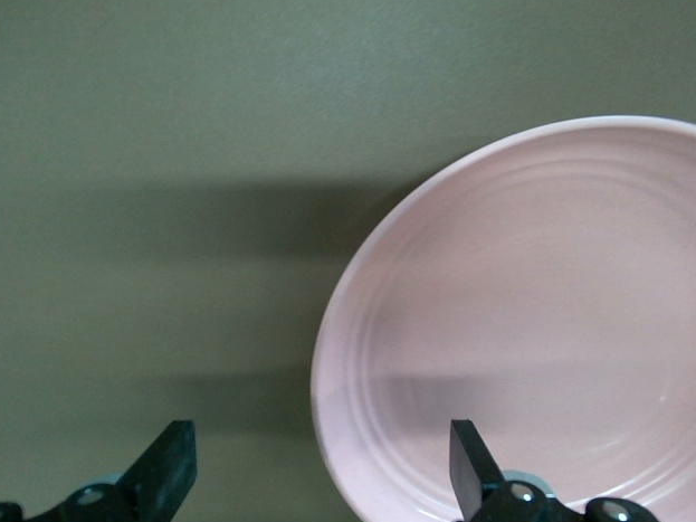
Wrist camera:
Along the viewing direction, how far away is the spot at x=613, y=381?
0.179 m
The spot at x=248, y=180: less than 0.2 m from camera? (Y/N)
Y
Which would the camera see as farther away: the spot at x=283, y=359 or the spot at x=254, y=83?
the spot at x=283, y=359
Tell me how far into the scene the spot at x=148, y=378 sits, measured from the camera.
0.181 m
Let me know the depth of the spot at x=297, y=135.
0.156 m
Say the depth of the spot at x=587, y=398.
0.181 m
